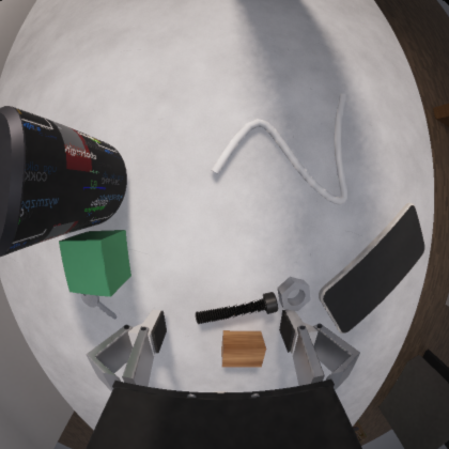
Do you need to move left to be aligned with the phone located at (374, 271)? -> No.
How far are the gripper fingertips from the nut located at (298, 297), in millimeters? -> Looks like 72mm.
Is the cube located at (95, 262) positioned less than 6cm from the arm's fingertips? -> No.
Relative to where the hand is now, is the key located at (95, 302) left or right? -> The key located at (95, 302)? left.
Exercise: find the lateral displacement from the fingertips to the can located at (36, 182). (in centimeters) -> 7.6cm left, roughly.
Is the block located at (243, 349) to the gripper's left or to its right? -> Right!
